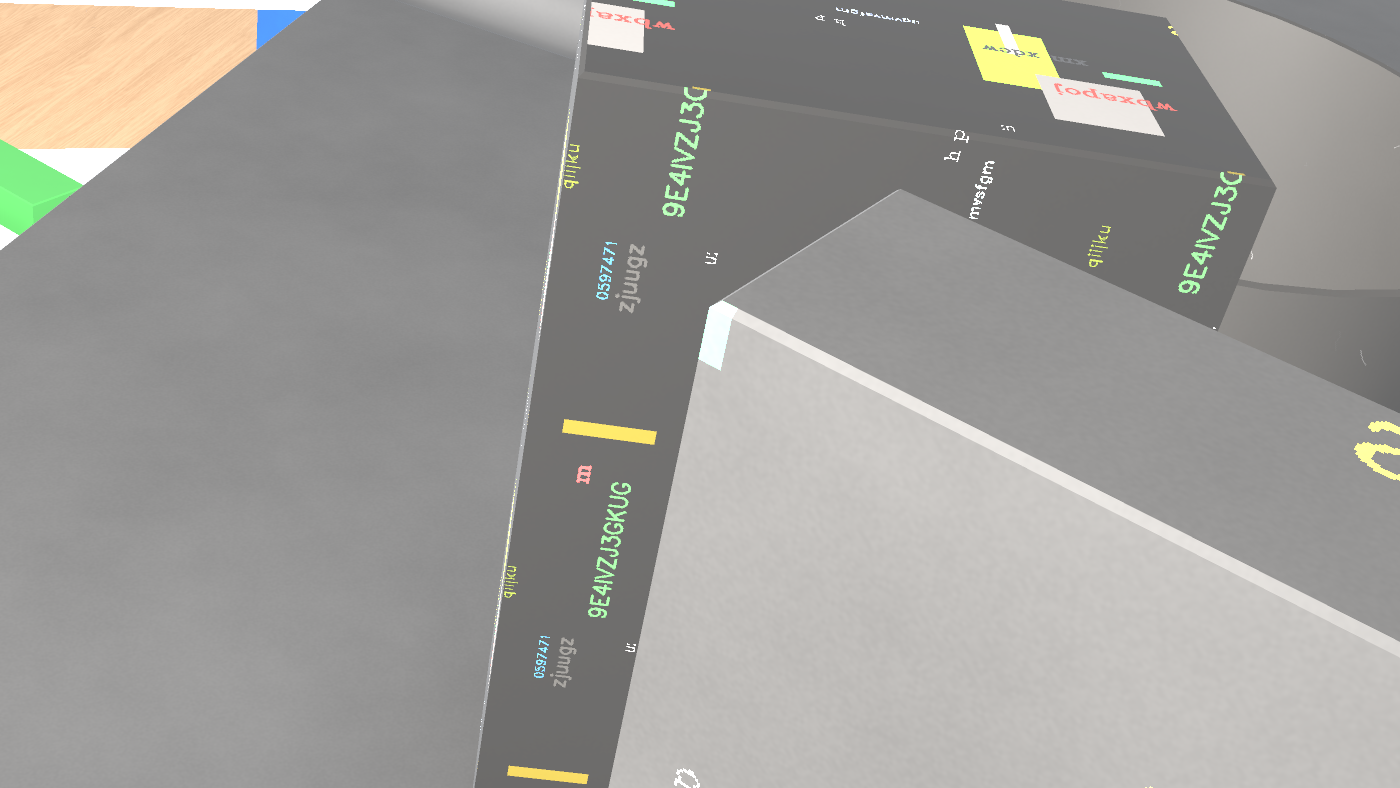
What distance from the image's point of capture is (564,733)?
0.307 metres

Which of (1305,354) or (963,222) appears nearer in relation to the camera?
(963,222)

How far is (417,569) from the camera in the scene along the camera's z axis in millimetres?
405

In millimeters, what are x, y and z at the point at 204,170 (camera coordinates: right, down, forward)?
(-161, -73, 546)

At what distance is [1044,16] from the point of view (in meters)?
0.288

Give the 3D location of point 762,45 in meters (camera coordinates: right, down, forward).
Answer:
(0.009, -0.053, 0.254)

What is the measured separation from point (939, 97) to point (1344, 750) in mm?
135

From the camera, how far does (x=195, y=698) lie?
1.176ft

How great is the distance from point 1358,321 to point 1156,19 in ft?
0.330

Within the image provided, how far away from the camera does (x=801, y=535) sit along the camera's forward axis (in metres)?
0.162

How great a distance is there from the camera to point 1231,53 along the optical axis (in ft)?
1.681

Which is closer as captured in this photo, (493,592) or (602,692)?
(602,692)

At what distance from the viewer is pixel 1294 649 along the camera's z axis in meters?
0.137

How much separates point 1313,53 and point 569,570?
322 mm

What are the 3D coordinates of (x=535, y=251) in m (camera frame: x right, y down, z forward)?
(-0.053, -0.046, 0.540)

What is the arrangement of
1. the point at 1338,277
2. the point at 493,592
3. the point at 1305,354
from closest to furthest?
the point at 1305,354
the point at 493,592
the point at 1338,277

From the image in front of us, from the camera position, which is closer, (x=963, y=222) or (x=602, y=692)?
(x=963, y=222)

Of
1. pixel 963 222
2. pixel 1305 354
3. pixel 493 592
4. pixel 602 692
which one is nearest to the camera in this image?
pixel 963 222

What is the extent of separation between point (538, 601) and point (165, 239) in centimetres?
26.9

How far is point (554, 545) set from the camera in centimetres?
28.2

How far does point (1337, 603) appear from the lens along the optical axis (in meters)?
0.135

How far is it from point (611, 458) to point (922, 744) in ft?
0.382

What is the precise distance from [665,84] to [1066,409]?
103 millimetres
